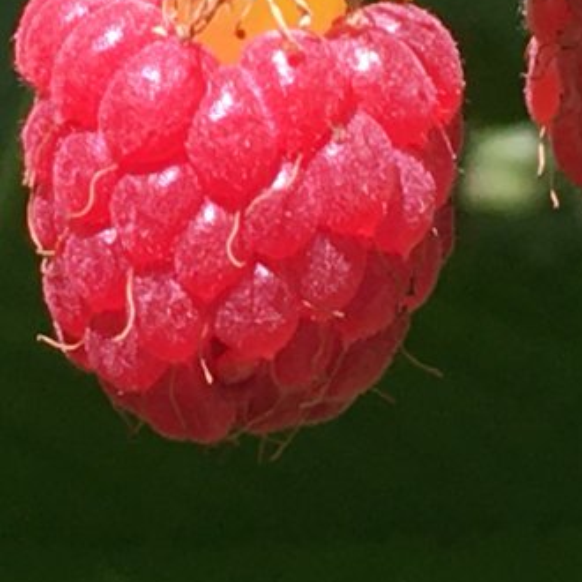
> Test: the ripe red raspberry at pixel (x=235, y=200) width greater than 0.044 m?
No.
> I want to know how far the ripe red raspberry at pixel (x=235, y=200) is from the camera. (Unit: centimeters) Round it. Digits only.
15
